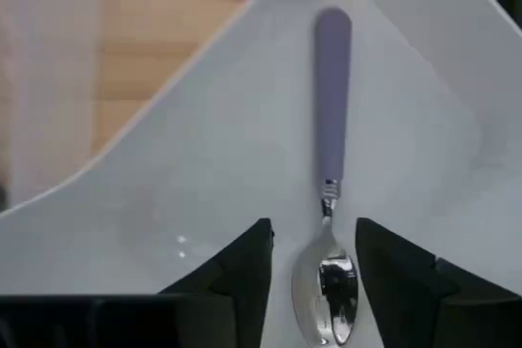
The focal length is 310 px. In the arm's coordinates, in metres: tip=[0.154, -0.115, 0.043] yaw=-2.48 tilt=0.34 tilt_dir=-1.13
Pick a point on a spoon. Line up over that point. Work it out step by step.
Spoon: pixel (324, 288)
Spot straight below the gripper: (300, 207)
Error right in the picture ≈ 0.011 m
Error up in the picture ≈ -0.040 m
Picture right, in the arm's axes = (cos(yaw), sin(yaw)) = (cos(-2.48), sin(-2.48)) = (-0.789, -0.614)
Picture up, in the arm's axes = (-sin(yaw), cos(yaw)) = (0.614, -0.789)
Move = error right * picture right + error up * picture up = 0.011 * (-0.789, -0.614) + (-0.040) * (0.614, -0.789) = (-0.033, 0.025) m
Goal = tip + move = (0.154, -0.115) + (-0.033, 0.025) = (0.121, -0.090) m
Length of the move = sqrt((-0.033)^2 + 0.025^2) = 0.041 m
Lined up to begin with (within 0.02 m)? 0.041 >= 0.02, so no
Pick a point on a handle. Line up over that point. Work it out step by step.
Handle: pixel (333, 29)
Spot straight below the gripper: (300, 207)
Error right in the picture ≈ 0.016 m
Error up in the picture ≈ 0.092 m
Picture right, in the arm's axes = (cos(yaw), sin(yaw)) = (cos(-2.48), sin(-2.48)) = (-0.789, -0.614)
Picture up, in the arm's axes = (-sin(yaw), cos(yaw)) = (0.614, -0.789)
Move = error right * picture right + error up * picture up = 0.016 * (-0.789, -0.614) + 0.092 * (0.614, -0.789) = (0.044, -0.082) m
Goal = tip + move = (0.154, -0.115) + (0.044, -0.082) = (0.198, -0.197) m
Length of the move = sqrt(0.044^2 + (-0.082)^2) = 0.093 m
Lined up to begin with (within 0.02 m)? 0.093 >= 0.02, so no
